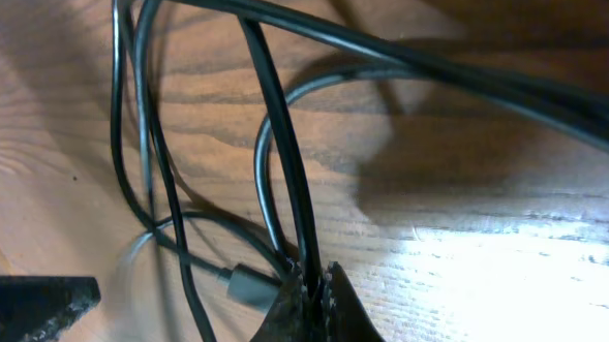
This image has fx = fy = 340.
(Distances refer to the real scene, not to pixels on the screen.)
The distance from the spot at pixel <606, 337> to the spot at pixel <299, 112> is 10.2 centimeters.
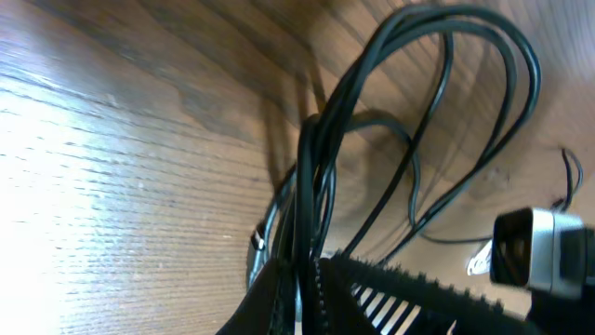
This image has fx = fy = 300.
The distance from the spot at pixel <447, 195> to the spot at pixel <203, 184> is 23.8 centimeters.
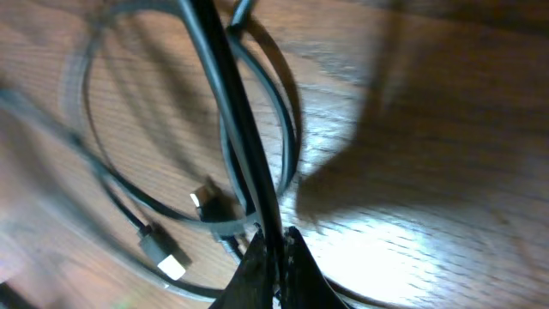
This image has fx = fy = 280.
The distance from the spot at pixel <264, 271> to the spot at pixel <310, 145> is 4.4 centimeters.
